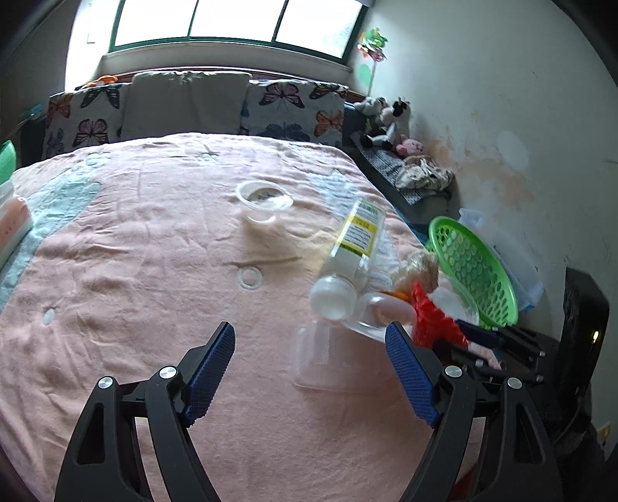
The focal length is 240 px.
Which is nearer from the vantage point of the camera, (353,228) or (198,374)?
(198,374)

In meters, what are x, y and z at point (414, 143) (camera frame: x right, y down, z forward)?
(0.579, -0.645, 1.082)

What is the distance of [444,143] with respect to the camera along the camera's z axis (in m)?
1.003

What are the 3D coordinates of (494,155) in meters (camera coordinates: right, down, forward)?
(0.859, -0.494, 0.760)

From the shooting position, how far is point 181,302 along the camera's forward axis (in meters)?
0.188

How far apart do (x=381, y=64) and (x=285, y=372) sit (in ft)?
6.342

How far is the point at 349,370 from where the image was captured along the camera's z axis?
0.622 feet

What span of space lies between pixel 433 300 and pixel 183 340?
11.39 inches

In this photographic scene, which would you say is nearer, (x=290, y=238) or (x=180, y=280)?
(x=180, y=280)

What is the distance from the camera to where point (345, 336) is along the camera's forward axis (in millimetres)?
213

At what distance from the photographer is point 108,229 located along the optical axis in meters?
0.212

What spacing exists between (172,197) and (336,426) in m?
0.326

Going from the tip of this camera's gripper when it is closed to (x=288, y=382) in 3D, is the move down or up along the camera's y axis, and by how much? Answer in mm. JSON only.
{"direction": "down", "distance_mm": 59}

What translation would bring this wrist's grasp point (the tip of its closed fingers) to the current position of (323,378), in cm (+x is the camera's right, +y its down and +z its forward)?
(1.3, 6.1, 4.9)

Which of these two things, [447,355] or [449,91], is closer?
[447,355]

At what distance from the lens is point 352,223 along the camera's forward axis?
0.810 ft

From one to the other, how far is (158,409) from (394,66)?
1.857 m

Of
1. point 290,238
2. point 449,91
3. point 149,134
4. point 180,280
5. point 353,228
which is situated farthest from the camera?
point 449,91

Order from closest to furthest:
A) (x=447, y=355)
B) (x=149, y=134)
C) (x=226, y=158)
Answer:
(x=447, y=355) → (x=226, y=158) → (x=149, y=134)

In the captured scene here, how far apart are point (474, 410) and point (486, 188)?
118.1cm

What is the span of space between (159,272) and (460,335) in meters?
0.289

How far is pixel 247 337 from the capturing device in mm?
186

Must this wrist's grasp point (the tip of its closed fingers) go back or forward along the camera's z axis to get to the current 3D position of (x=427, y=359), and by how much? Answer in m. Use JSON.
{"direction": "back", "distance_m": 0.052}

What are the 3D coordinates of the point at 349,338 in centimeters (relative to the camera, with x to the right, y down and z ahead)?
(3.9, 7.1, 21.4)

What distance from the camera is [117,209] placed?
23.6 centimetres

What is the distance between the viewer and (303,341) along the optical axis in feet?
0.651

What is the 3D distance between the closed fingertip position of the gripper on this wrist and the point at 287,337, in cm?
7.5
